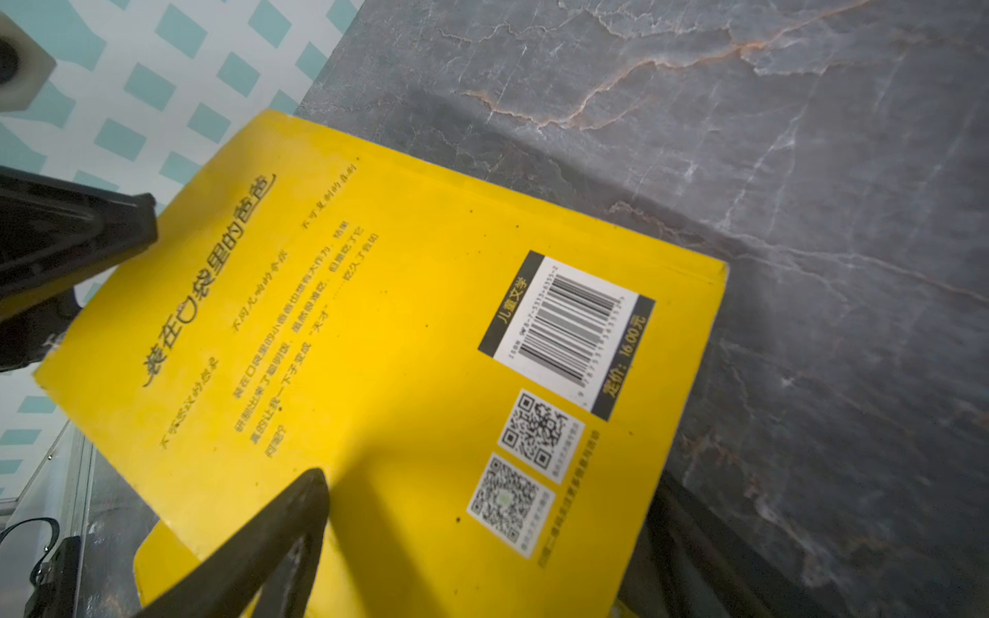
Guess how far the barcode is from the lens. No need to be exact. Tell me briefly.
Roughly 10 centimeters from the viewpoint.
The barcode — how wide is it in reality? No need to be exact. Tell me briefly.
About 2 centimeters.
